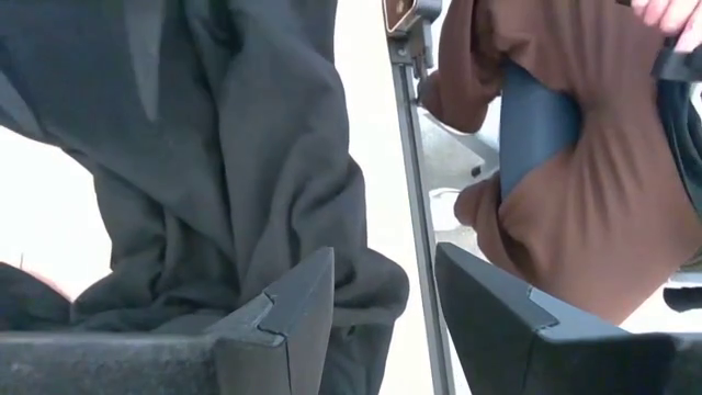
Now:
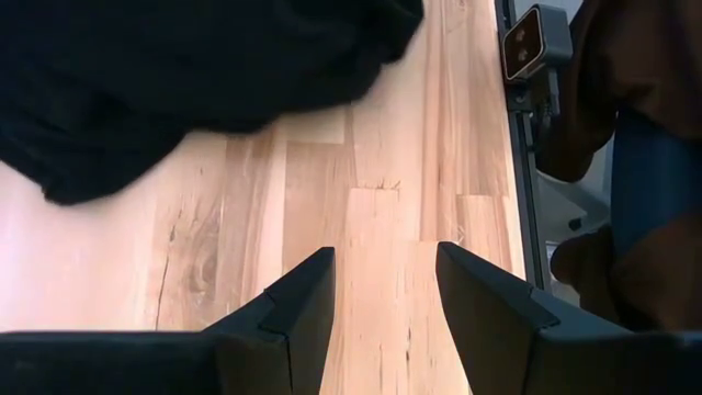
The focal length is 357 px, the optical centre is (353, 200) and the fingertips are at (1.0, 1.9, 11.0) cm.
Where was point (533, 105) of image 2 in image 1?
[412, 58]
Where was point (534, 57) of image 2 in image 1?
[409, 9]
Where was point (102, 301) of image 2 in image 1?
out of view
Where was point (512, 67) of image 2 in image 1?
[393, 19]
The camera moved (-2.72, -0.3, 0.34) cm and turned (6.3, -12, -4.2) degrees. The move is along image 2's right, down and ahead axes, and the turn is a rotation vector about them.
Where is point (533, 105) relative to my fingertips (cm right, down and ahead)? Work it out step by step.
Same point in image 1: (412, 58)
Lens distortion: small
Without the rotation = (412, 58) rotated by (-6.3, 12, 4.2) degrees = (498, 102)
Parallax in x = 498 − 533 = -35 px
Pixels from centre = 498 − 353 = 145 px
Depth = (focal length × move right − pixels from centre × move ahead) ÷ parallax = (357 × (-2.72) − 145 × 0.34) ÷ (-35) = (-971.04 − 49.3) ÷ (-35) = -1020.34 ÷ (-35) = 29.2 cm
Right of the camera = (x − centre x) × depth ÷ focal length = (533 − 353) × 29.2 ÷ 357 = 14.7 cm
Down from the camera = (y − centre y) × depth ÷ focal length = (105 − 200) × 29.2 ÷ 357 = -7.8 cm
Offset = (right, down, depth) − fingertips = (14.7, -7.8, 29.2) − (1.0, 1.9, 11.0) = (13.7, -9.7, 18.2) cm
Between the fingers? no
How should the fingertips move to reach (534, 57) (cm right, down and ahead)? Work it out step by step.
Same point in image 1: (409, 9)
Lens distortion: small
Without the rotation = (409, 9) rotated by (-6.3, 12, 4.2) degrees = (497, 55)
Parallax in x = 497 − 534 = -37 px
Pixels from centre = 497 − 353 = 144 px
Depth = (focal length × move right − pixels from centre × move ahead) ÷ parallax = (357 × (-2.72) − 144 × 0.34) ÷ (-37) = (-971.04 − 48.96) ÷ (-37) = -1020 ÷ (-37) = 27.6 cm
Right of the camera ≈ 14.2 cm
Down from the camera ≈ -11.2 cm
Offset = (right, down, depth) − fingertips = (14.2, -11.2, 27.6) − (1.0, 1.9, 11.0) = (13.2, -13.1, 16.6) cm
Between the fingers? no
